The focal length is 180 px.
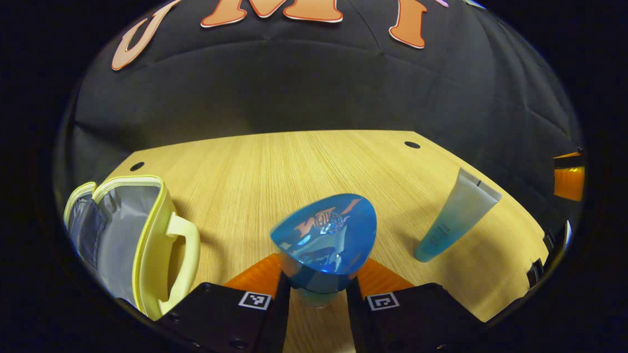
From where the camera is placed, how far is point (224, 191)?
0.272 metres

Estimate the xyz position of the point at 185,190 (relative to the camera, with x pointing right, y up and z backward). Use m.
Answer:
(-0.240, -0.030, -0.266)

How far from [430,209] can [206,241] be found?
348mm

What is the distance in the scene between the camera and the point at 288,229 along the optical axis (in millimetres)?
77

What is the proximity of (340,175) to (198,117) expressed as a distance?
44.0cm

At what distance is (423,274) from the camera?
14.9 centimetres

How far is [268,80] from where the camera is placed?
0.397m

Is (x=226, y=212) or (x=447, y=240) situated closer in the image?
(x=447, y=240)

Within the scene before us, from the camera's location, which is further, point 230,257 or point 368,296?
point 230,257

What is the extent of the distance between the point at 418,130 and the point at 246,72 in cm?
66.2

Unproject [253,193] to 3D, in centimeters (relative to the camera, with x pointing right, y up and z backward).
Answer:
(-9.9, -3.2, -27.4)

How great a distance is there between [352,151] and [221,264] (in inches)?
14.93

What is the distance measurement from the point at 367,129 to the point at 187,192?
57.0cm

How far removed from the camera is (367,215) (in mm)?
83

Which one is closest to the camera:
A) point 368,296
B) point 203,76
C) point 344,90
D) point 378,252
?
point 368,296

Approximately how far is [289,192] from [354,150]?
0.227 meters

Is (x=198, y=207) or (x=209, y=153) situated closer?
(x=198, y=207)

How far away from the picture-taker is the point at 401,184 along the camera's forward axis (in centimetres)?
31.1

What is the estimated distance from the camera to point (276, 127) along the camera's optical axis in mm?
507

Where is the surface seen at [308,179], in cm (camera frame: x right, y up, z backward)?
(-1.0, -0.7, -31.3)

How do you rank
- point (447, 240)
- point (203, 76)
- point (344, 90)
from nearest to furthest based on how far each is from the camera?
point (447, 240) < point (203, 76) < point (344, 90)

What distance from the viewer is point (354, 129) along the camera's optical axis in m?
0.565

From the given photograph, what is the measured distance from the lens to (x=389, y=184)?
1.024 ft
